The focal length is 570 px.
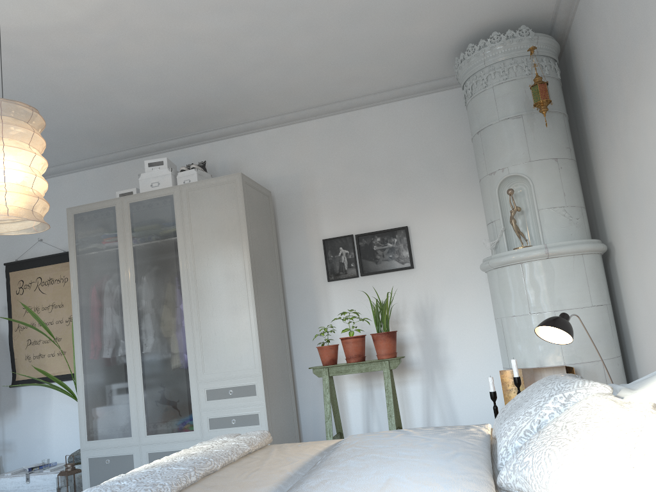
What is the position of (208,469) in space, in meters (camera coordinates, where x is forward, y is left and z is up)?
(1.82, 0.38, -0.68)

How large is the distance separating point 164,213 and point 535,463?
6.66 m

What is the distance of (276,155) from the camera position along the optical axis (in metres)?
4.73

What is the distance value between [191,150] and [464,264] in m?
2.51

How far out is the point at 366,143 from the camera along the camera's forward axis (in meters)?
4.55

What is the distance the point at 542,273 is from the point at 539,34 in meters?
1.54

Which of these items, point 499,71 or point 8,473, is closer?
point 499,71

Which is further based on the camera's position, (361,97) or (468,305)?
(361,97)

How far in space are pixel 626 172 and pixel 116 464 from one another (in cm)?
373

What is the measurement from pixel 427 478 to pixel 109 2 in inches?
112

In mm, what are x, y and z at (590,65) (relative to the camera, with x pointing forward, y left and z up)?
(3388, -1565, 1138)

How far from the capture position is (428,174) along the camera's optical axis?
14.4 ft

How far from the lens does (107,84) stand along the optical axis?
12.5ft

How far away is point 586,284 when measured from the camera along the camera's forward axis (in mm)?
3353

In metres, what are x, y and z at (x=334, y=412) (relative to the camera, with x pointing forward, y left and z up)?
(4.02, -0.05, -1.10)

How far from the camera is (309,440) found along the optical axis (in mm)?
4398

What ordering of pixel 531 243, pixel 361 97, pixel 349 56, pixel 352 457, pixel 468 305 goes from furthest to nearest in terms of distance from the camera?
pixel 361 97 → pixel 468 305 → pixel 349 56 → pixel 531 243 → pixel 352 457

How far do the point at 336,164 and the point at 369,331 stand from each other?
1.36 m

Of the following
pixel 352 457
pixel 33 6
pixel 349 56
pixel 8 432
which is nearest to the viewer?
pixel 352 457

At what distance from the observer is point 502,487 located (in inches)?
54.2

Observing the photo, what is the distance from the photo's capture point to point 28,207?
2.41 metres

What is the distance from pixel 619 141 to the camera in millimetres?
3057

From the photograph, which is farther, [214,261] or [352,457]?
[214,261]
